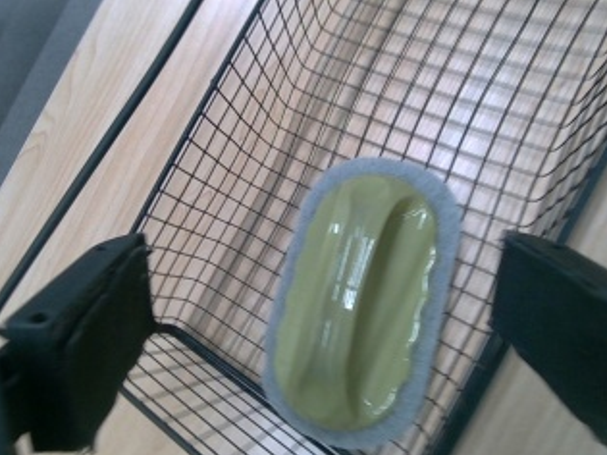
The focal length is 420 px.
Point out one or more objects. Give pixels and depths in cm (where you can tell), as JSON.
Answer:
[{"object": "basket mesh", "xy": [255, 122]}, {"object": "scrubber", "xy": [361, 303], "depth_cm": 18.1}]

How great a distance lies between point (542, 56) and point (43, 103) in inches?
55.63

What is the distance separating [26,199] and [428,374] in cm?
31.7

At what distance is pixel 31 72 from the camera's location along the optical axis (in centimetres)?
129.2

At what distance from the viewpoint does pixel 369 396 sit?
191mm

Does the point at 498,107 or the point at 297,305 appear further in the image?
the point at 498,107

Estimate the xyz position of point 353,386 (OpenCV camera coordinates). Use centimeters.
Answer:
(2.2, 7.1, 18.7)

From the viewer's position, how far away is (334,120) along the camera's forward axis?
0.247m

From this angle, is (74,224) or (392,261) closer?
(392,261)

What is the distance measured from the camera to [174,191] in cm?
27.3

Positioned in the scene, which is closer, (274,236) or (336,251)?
(336,251)

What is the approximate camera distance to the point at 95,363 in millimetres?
67

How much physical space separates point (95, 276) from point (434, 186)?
0.166m

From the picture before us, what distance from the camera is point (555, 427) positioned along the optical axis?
0.184 meters

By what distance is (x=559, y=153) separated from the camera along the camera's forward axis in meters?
0.207

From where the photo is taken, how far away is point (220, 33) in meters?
0.290

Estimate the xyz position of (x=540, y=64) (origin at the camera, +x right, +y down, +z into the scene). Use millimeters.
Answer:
(119, -82, 218)

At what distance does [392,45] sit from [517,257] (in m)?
0.191
